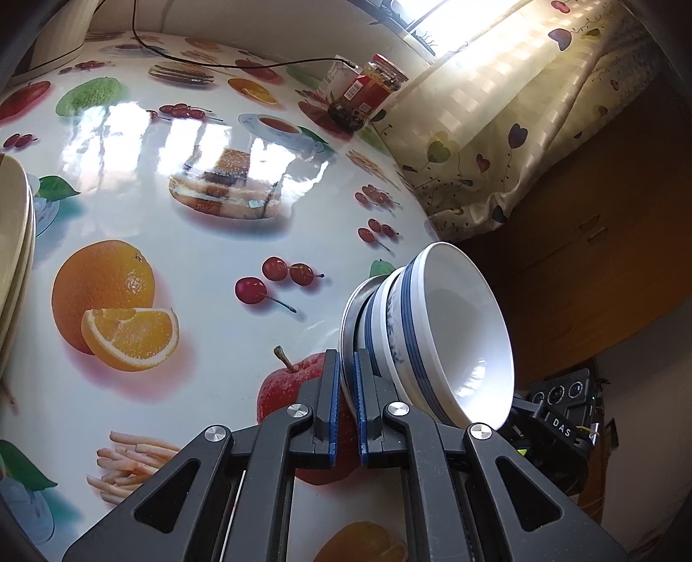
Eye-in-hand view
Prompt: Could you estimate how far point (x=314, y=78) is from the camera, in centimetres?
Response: 44.6 cm.

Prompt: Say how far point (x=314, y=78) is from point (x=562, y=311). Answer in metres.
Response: 1.022 m.

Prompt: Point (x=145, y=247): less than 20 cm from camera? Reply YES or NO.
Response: YES.

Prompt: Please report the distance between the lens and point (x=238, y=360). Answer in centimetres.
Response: 13.3 cm.

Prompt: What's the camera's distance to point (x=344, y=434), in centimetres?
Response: 14.7 cm.

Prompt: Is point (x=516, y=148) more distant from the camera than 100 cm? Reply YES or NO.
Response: NO.

